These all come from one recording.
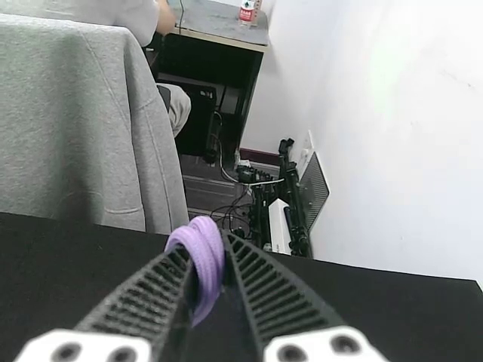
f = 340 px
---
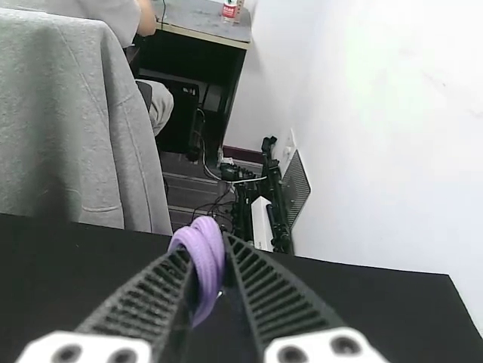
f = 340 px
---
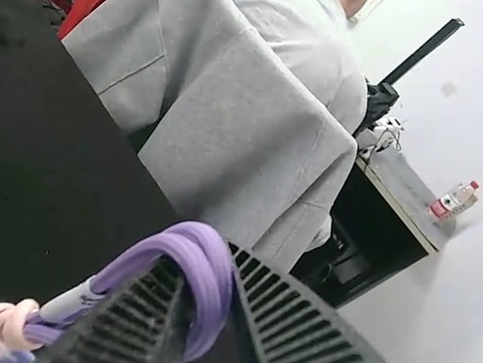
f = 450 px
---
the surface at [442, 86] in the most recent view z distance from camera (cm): 207.0
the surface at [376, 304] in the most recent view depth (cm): 197.2
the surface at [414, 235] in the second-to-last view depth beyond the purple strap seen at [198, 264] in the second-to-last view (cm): 59.3
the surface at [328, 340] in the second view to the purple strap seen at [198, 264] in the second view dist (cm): 4.9
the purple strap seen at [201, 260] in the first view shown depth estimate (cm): 11.7
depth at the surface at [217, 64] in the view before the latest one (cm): 173.5
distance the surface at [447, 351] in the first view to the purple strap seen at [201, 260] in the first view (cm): 49.0
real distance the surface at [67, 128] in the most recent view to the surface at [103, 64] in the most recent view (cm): 24.6
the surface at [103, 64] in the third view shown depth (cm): 82.0
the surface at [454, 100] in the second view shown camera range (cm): 65.4
